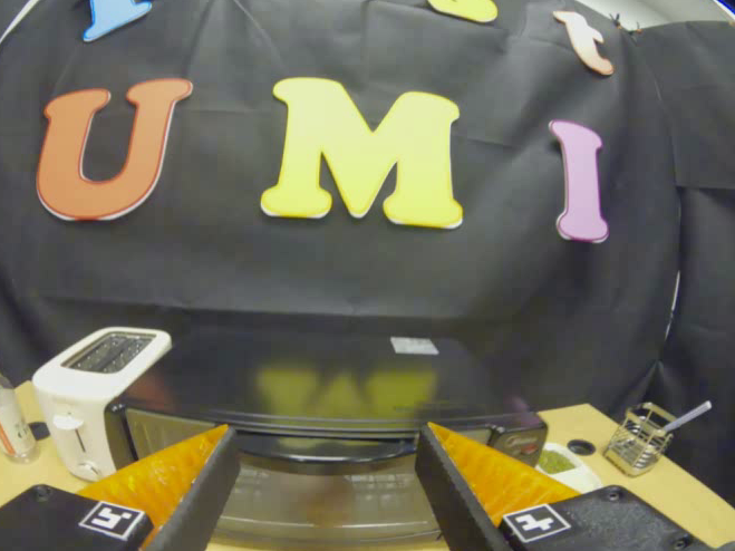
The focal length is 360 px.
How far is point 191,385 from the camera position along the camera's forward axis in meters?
0.241

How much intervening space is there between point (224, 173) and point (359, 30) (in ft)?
1.464

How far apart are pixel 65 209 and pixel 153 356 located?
0.400 meters

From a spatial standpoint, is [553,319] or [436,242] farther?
[553,319]

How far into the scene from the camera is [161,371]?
0.833 ft

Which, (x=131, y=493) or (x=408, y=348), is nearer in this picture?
(x=131, y=493)

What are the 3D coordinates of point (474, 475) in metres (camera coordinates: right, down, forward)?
(0.037, 0.075, 0.097)

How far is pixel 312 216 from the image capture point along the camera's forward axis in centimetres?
57.4

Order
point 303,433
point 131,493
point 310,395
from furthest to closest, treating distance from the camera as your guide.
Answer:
point 310,395
point 303,433
point 131,493

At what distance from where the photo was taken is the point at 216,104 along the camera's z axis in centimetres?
52.2

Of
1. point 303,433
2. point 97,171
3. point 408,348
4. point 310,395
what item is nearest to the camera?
point 303,433

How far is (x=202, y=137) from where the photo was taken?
20.53 inches

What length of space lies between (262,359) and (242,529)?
185 mm

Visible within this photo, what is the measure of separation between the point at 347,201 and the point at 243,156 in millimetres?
195

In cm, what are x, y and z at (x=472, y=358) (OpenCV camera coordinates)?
(11.4, 10.1, 36.6)

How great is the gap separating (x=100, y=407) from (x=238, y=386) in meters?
0.153

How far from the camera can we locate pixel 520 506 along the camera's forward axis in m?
0.074

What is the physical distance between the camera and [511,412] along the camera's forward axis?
9.75 inches

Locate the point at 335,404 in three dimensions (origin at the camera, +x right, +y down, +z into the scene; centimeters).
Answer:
(-2.2, 10.8, 24.6)

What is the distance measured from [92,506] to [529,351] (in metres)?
0.756

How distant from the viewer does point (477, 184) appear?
2.067ft

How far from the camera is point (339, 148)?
578 mm

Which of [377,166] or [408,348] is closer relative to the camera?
[408,348]
